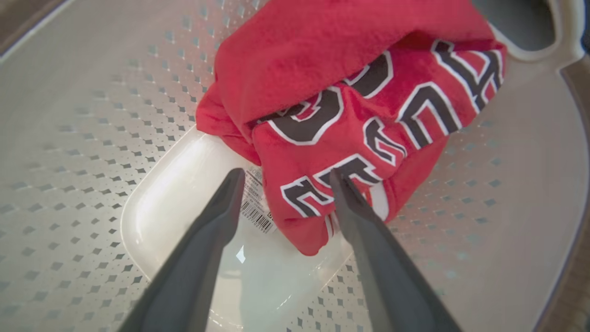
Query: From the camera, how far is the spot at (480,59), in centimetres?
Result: That's 10.1 cm.
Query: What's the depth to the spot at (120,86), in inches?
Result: Roughly 5.5 in.
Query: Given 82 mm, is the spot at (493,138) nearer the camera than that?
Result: no
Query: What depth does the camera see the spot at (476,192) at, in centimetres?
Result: About 13.1 cm from the camera.
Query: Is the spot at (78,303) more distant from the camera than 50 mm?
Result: yes
